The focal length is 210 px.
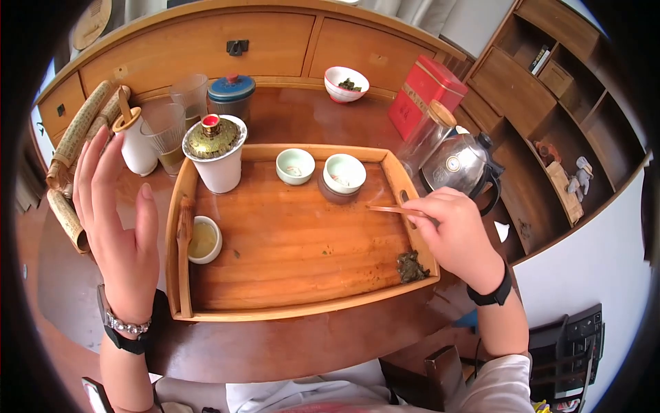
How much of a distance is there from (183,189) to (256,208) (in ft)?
0.366

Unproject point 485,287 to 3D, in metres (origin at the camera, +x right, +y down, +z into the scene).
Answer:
(0.168, 0.084, 0.185)

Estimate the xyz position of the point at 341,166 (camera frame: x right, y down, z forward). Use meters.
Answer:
(0.007, -0.068, 0.301)

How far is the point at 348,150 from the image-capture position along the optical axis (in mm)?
352

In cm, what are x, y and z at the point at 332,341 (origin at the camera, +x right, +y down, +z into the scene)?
(-0.6, 16.1, 22.9)

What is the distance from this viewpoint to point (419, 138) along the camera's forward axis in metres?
0.371

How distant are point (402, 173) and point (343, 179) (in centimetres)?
11.5

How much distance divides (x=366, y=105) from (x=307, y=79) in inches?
6.64

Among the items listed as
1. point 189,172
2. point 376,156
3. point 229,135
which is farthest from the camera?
point 376,156

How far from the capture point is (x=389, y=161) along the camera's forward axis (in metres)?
0.373

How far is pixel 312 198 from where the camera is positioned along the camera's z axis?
0.311 meters

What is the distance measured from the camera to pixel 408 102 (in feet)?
1.439

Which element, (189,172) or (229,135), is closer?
(229,135)

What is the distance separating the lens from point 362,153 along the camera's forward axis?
0.366 metres

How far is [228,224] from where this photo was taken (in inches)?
10.07

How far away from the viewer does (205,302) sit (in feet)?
0.649

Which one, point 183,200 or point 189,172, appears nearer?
point 183,200

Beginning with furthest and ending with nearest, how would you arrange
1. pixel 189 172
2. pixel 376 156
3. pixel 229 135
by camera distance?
1. pixel 376 156
2. pixel 189 172
3. pixel 229 135

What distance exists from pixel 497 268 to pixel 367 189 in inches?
9.44

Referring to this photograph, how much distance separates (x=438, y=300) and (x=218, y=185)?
440mm

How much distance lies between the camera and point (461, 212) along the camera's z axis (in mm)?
184

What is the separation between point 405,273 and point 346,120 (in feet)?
1.109
